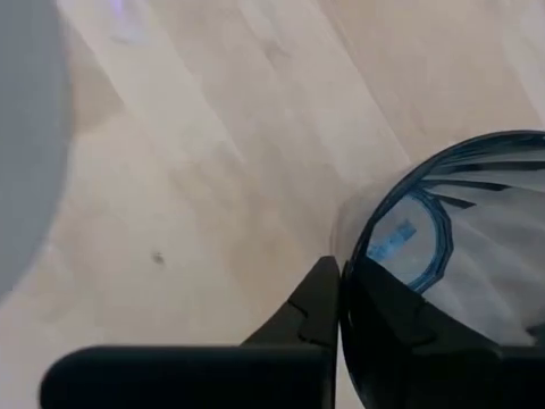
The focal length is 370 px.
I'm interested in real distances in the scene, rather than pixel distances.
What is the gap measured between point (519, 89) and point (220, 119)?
0.686 feet

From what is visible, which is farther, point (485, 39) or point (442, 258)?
point (485, 39)

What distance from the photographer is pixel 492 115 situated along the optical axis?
9.61 inches

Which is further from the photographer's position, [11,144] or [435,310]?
[11,144]

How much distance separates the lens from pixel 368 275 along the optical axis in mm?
86

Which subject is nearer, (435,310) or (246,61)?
(435,310)

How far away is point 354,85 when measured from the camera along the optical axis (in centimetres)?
24.3

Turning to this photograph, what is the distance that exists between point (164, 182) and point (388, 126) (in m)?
0.15

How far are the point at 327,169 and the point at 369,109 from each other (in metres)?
0.05

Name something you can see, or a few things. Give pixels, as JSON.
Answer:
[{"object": "blue faceted cup", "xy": [503, 245]}]

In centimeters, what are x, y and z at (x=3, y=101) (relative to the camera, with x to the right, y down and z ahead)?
(-16.6, -6.4, 24.2)

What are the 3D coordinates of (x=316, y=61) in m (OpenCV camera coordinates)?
(0.029, -0.095, 0.243)

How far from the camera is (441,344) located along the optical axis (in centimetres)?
5.5

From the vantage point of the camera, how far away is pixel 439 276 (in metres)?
0.13

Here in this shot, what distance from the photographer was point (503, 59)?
24.3 centimetres

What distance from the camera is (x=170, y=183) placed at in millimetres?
245

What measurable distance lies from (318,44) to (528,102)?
6.07 inches

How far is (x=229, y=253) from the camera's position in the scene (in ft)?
0.81
